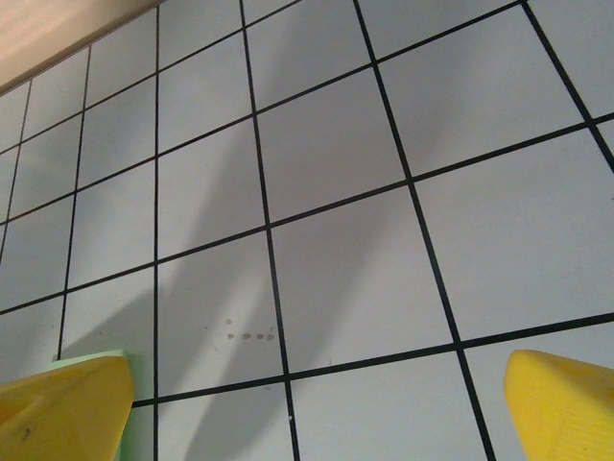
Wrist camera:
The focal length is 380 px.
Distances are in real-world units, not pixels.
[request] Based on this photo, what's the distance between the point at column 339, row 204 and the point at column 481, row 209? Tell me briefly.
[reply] They're about 9 cm apart.
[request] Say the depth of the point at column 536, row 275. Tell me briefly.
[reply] The point at column 536, row 275 sits about 19 cm away.
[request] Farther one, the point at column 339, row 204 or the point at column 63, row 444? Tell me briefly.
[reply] That would be the point at column 339, row 204.
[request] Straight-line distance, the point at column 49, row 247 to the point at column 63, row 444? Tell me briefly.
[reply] It's about 34 cm.
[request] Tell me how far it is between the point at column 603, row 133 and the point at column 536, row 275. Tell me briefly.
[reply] My estimate is 9 cm.
